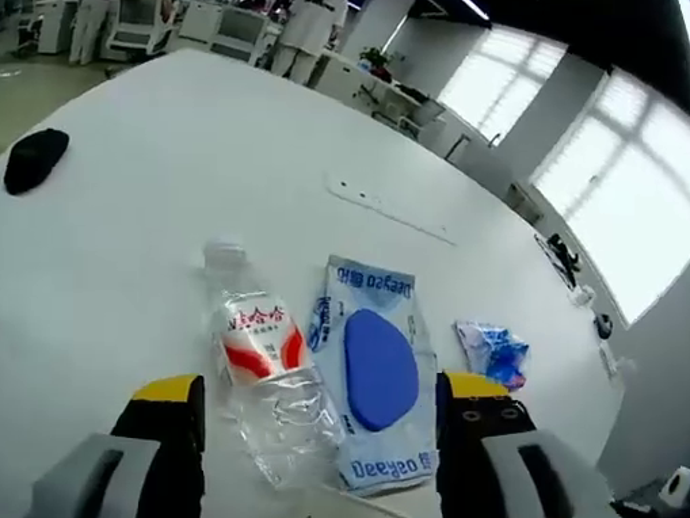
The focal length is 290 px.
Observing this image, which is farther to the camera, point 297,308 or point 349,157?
point 349,157

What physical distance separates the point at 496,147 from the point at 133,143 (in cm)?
365.1

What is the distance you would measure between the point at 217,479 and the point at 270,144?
1.426 feet

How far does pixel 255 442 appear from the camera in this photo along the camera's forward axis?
0.480 ft

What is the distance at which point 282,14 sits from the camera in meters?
1.941

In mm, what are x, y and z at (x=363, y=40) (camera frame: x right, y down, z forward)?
(480, -4311, 4437)

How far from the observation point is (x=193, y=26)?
9.684 feet

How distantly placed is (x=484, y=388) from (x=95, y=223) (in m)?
0.291

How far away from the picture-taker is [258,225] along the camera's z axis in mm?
285

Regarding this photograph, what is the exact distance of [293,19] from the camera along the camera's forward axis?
5.882 feet

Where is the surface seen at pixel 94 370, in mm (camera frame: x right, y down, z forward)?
(-156, 74, 118)

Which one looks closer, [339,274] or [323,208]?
[339,274]

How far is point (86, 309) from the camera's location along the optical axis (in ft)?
0.446

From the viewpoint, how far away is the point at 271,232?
28.9cm

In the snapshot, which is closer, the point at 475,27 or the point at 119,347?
the point at 119,347

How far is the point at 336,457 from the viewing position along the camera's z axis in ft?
0.524

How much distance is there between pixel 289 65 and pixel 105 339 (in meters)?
2.745

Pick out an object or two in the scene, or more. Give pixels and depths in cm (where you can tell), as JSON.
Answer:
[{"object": "small blue packet", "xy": [491, 351], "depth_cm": 28.8}, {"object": "thin white strip", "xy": [391, 210], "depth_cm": 46.8}, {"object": "clear plastic bottle", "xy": [260, 365]}, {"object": "blue-and-white packet", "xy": [377, 365], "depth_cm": 23.1}]
